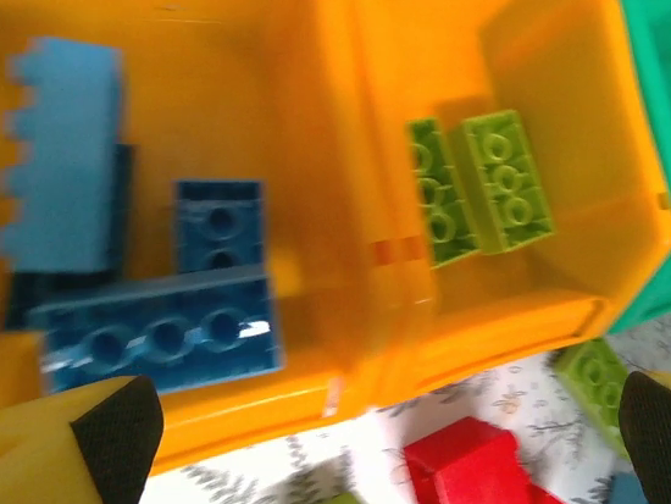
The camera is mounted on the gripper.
First claim: the square lime green brick at 491,148 is nearer the camera than the long blue brick at 189,331. Second claim: the long blue brick at 189,331 is nearer the camera than the square lime green brick at 491,148. Which is false, the second claim or the first claim? Return JSON.
Answer: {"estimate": "the first claim"}
Were the square lime green brick at 491,148 dragged directly toward the gripper, would it drift right or left in this view? Return JSON.
Answer: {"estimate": "left"}
Which would a vertical shutter slit moving right-to-left across the frame expose first, the long blue brick at 189,331 or the red lego at 466,471? Return JSON.
Answer: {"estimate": "the red lego"}
To keep the square lime green brick at 491,148 from colliding with the long blue brick at 189,331, which sideways direction in the image should it not be moved, right or left? Return JSON.
Answer: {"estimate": "left"}
